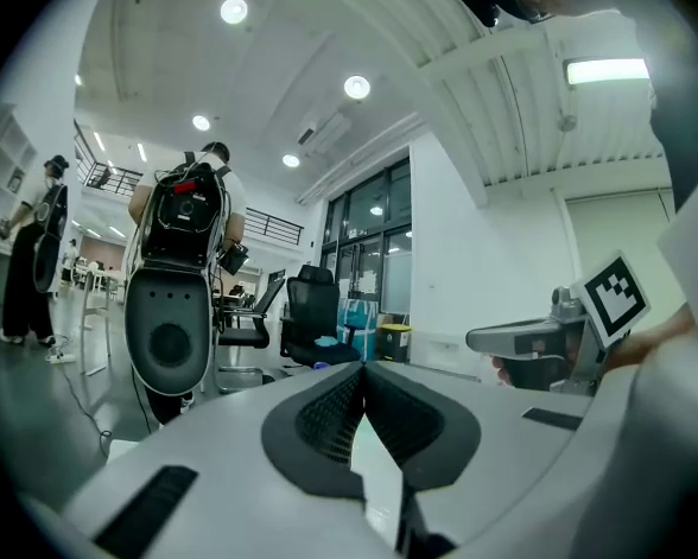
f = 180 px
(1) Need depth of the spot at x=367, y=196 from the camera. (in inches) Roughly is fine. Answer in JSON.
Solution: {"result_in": 183}
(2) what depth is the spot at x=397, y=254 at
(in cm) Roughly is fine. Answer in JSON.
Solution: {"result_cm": 358}
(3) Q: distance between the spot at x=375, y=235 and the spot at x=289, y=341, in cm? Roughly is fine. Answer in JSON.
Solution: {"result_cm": 322}
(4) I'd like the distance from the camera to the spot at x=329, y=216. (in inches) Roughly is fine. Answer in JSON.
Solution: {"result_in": 227}
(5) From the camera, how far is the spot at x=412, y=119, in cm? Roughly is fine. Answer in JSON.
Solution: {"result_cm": 286}
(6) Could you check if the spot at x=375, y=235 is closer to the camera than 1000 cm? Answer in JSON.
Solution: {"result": true}
